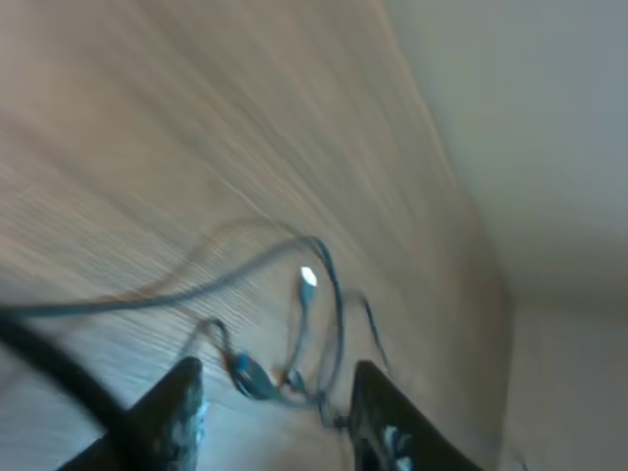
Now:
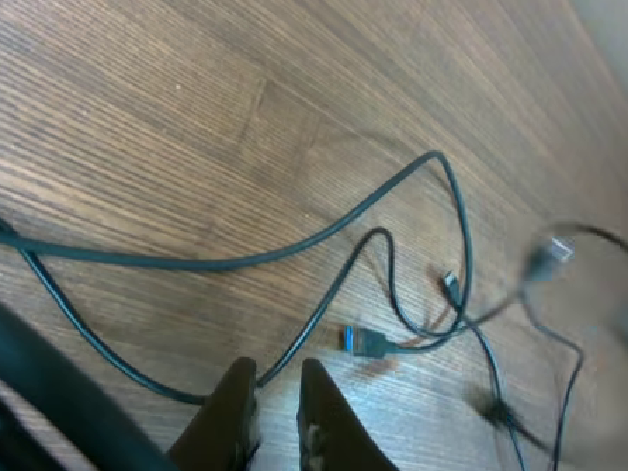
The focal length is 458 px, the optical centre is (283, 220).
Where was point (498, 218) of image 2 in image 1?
[366, 293]
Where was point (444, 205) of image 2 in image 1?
[329, 283]
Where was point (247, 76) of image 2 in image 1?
[196, 175]
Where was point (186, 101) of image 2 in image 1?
[147, 194]
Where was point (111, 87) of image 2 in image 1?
[92, 181]
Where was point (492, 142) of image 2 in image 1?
[368, 232]
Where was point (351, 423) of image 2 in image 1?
on the gripper
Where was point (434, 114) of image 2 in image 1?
[329, 209]
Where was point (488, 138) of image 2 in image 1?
[365, 228]
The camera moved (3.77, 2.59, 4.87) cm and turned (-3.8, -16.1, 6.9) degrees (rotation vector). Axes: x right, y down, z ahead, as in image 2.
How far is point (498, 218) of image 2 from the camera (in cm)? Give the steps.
In image 1: (366, 293)
Lens distortion: small
Without the rotation = (366, 293) rotated by (3.8, 16.1, -6.9) degrees = (516, 248)
Parallax in y = 248 − 218 = 30 px
Pixels from centre = 248 − 220 = 28 px
Depth = (focal length × move down − pixels from centre × move ahead) / parallax = (458 × 2.59 − 28 × 4.87) / 30 = (1186.22 − 136.36) / 30 = 1049.86 / 30 = 35.0 cm
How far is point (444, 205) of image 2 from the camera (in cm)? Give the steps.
In image 1: (329, 283)
Lens distortion: small
Without the rotation = (329, 283) rotated by (3.8, 16.1, -6.9) degrees = (472, 241)
Parallax in y = 241 − 205 = 36 px
Pixels from centre = 241 − 220 = 21 px
Depth = (focal length × move down − pixels from centre × move ahead) / parallax = (458 × 2.59 − 21 × 4.87) / 36 = (1186.22 − 102.27) / 36 = 1083.95 / 36 = 30.1 cm
